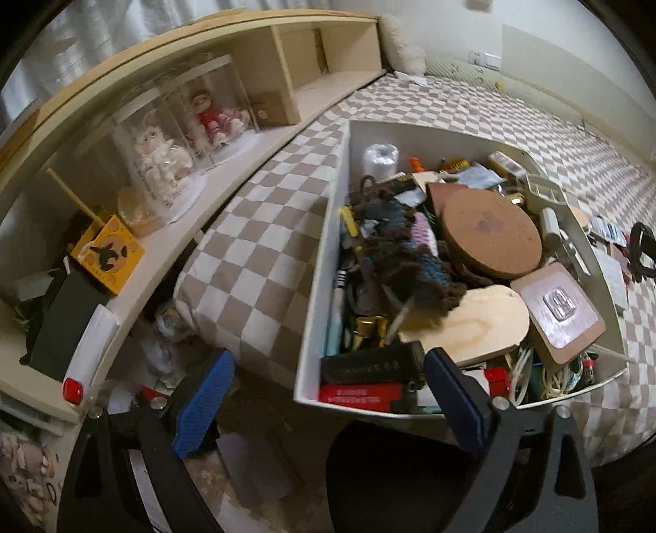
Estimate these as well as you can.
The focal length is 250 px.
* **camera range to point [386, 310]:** 0.16 m
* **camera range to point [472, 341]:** 0.12 m
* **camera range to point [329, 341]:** 0.18 m
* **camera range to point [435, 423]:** 0.18 m
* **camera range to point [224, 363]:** 0.10 m
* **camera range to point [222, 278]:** 0.29 m
